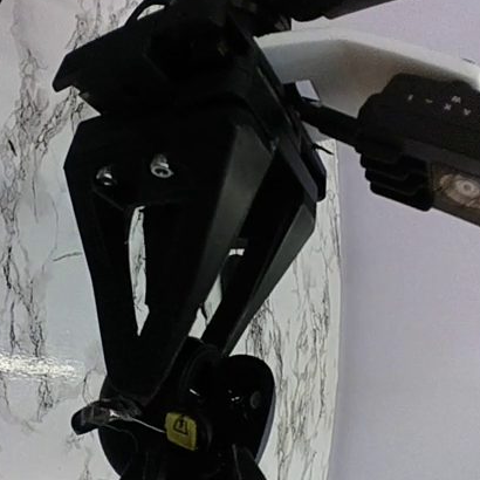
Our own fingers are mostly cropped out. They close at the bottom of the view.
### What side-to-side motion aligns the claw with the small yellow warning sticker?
Left 0.1 inches.

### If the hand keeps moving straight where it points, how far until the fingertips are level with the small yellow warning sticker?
0.3 inches.

